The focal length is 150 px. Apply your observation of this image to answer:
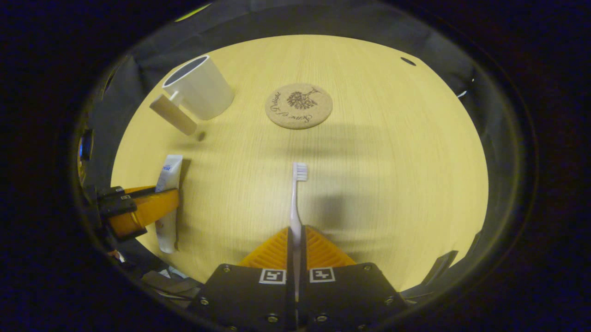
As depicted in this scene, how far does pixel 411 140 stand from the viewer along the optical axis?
0.150 meters

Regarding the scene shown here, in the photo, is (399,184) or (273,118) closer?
(399,184)

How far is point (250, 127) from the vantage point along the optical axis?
0.171 meters

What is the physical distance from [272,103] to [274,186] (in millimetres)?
119

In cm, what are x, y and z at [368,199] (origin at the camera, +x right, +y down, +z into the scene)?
(7.5, 3.4, 13.8)

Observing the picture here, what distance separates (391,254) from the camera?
0.119 meters

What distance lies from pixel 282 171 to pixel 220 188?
0.075 metres

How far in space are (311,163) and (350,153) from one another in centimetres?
4.4

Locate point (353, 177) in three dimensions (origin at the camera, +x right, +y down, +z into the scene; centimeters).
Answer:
(6.0, 0.8, 14.5)

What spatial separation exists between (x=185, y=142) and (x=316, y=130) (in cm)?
19.2

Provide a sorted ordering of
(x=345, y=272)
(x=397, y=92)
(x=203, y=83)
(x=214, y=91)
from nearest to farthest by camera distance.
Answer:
1. (x=345, y=272)
2. (x=203, y=83)
3. (x=214, y=91)
4. (x=397, y=92)

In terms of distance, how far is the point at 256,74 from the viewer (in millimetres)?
207

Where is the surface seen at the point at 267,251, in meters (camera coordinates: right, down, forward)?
(-0.022, 0.071, 0.098)

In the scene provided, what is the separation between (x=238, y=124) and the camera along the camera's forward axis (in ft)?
0.574

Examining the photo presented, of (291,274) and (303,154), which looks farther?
(303,154)

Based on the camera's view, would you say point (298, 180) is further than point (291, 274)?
Yes

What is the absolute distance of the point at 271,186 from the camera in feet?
0.492

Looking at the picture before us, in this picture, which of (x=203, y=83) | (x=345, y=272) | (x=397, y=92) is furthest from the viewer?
(x=397, y=92)

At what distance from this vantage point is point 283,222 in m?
0.140

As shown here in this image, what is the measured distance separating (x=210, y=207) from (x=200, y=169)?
0.057 m

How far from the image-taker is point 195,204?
0.493 feet

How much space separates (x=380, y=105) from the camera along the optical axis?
0.168 m

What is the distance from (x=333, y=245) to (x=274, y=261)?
4.9 cm
